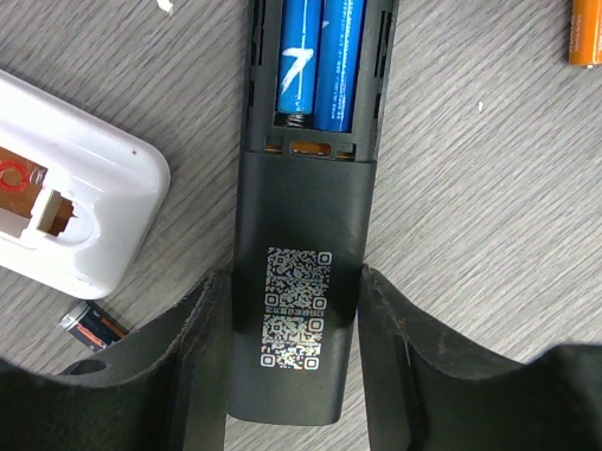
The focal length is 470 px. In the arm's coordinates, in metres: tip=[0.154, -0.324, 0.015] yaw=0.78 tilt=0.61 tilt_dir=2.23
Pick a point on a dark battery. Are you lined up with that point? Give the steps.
Dark battery: pixel (93, 327)
Spot straight below the gripper: (295, 272)
Offset right in the image ~ -0.064 m
Offset up in the image ~ -0.014 m
Image right, in the arm's axes = (cos(yaw), sin(yaw)) = (cos(0.78), sin(0.78)) = (0.711, 0.703)
Image up, in the arm's axes = (-sin(yaw), cos(yaw)) = (-0.703, 0.711)
Move = offset right * image right + offset up * image up = -0.064 * (0.711, 0.703) + (-0.014) * (-0.703, 0.711) = (-0.036, -0.055) m
Target = tip + move = (0.154, -0.324) + (-0.036, -0.055) = (0.118, -0.379) m
Distance to move = sqrt((-0.036)**2 + (-0.055)**2) = 0.066 m
Lined up (within 0.02 m)? 0.066 >= 0.02, so no
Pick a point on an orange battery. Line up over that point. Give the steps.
Orange battery: pixel (597, 0)
Spot straight below the gripper: (295, 272)
Offset right in the image ~ 0.083 m
Offset up in the image ~ 0.082 m
Image right, in the arm's axes = (cos(yaw), sin(yaw)) = (cos(0.78), sin(0.78)) = (0.711, 0.703)
Image up, in the arm's axes = (-sin(yaw), cos(yaw)) = (-0.703, 0.711)
Move = offset right * image right + offset up * image up = 0.083 * (0.711, 0.703) + 0.082 * (-0.703, 0.711) = (0.001, 0.117) m
Target = tip + move = (0.154, -0.324) + (0.001, 0.117) = (0.155, -0.207) m
Distance to move = sqrt(0.001**2 + 0.117**2) = 0.117 m
Lined up already (within 0.02 m)? 0.117 >= 0.02, so no
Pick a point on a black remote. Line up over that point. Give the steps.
Black remote: pixel (307, 194)
Spot straight below the gripper: (295, 272)
Offset right in the image ~ 0.002 m
Offset up in the image ~ 0.029 m
Image right, in the arm's axes = (cos(yaw), sin(yaw)) = (cos(0.78), sin(0.78)) = (0.711, 0.703)
Image up, in the arm's axes = (-sin(yaw), cos(yaw)) = (-0.703, 0.711)
Move = offset right * image right + offset up * image up = 0.002 * (0.711, 0.703) + 0.029 * (-0.703, 0.711) = (-0.019, 0.022) m
Target = tip + move = (0.154, -0.324) + (-0.019, 0.022) = (0.135, -0.302) m
Distance to move = sqrt((-0.019)**2 + 0.022**2) = 0.029 m
Lined up already (within 0.02 m)? 0.029 >= 0.02, so no
